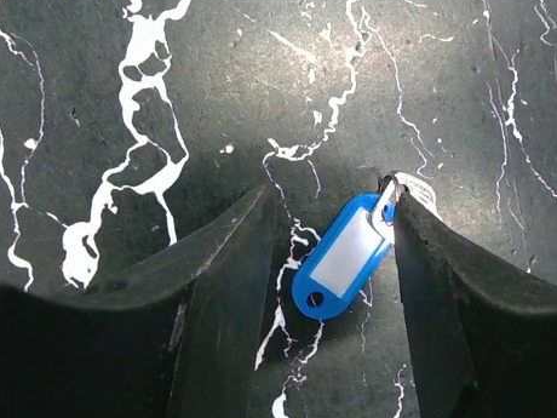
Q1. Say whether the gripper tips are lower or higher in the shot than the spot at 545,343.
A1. higher

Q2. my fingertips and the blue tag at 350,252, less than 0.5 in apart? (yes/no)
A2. no

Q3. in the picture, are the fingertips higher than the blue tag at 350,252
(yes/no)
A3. yes

